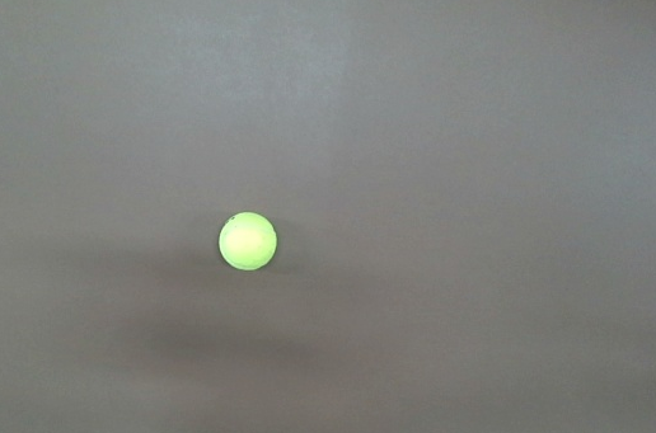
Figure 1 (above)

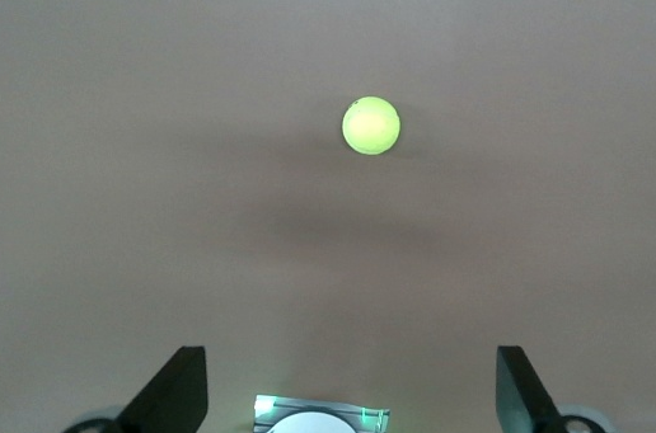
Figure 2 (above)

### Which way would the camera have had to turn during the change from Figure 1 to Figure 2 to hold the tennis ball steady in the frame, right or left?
right

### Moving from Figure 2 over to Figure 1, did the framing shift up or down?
up

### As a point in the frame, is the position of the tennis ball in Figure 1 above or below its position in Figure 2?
below

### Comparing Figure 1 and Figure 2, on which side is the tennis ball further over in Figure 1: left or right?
left

